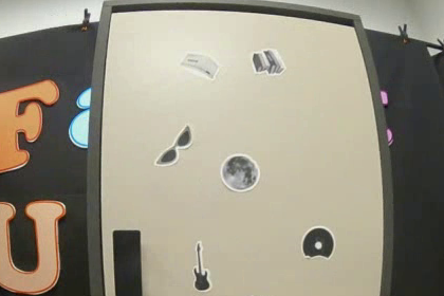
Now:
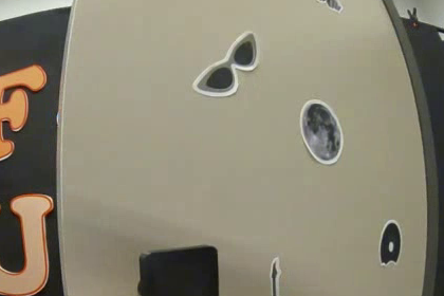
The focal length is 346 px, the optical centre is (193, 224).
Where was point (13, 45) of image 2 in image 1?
[27, 60]
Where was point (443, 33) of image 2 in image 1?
[432, 48]
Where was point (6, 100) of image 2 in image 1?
[21, 113]
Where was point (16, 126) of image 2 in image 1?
[31, 137]
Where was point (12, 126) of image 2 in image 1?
[27, 137]
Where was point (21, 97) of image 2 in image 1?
[35, 110]
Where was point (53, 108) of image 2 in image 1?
[65, 123]
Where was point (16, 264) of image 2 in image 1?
[29, 264]
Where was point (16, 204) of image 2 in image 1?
[30, 209]
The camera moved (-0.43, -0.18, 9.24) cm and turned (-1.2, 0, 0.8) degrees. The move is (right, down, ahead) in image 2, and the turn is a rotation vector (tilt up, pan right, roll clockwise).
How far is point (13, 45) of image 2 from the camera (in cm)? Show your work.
Match in image 1: (27, 60)
Lens distortion: too large to triangulate
Depth by eye ≈ 81.5 cm
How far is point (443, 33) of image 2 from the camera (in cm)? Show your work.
Match in image 1: (432, 48)
Lens distortion: too large to triangulate
Depth by eye ≈ 84.2 cm
